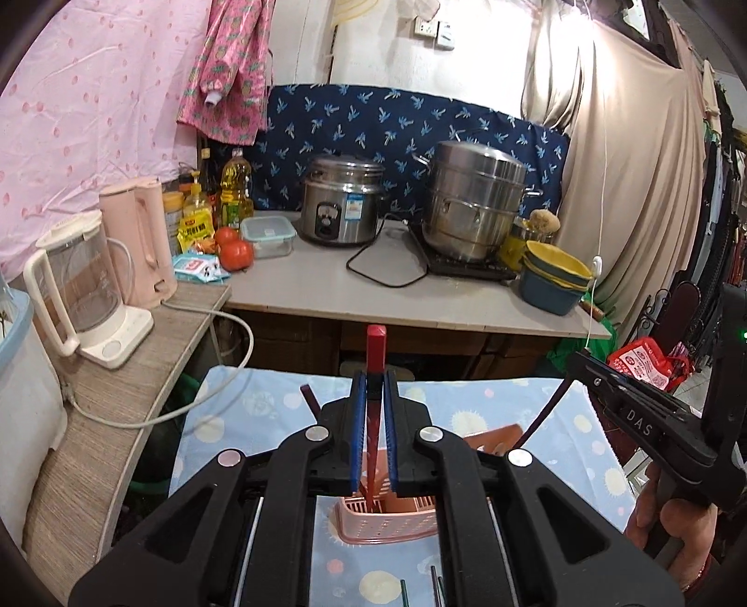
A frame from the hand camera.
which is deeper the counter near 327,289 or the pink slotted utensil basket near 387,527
That would be the counter.
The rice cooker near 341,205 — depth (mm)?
Around 747 millimeters.
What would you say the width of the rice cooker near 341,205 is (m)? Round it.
Approximately 0.23 meters.
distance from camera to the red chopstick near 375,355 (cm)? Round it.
About 11 centimeters from the camera.
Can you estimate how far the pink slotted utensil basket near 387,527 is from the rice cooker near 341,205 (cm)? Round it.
The distance is about 73 centimeters.
